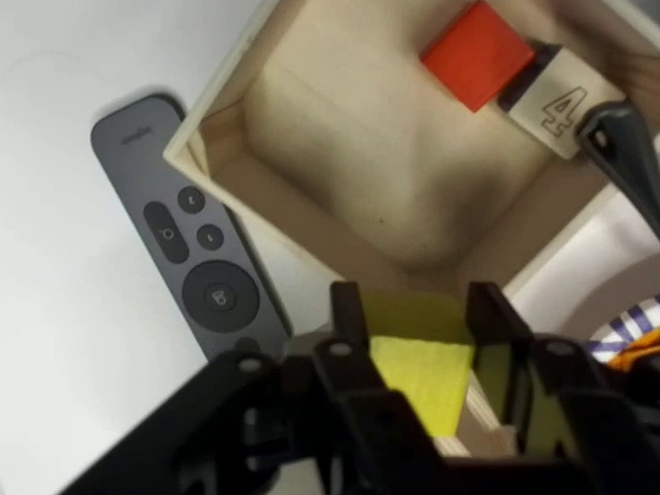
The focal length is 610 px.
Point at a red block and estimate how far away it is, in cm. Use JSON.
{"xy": [478, 55], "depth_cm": 22.0}
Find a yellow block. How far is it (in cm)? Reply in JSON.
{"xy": [422, 366], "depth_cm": 15.2}
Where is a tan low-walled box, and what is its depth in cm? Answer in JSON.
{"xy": [404, 186], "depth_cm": 27.2}
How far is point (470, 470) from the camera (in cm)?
9.4
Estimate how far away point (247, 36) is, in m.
0.21
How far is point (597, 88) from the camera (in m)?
0.22
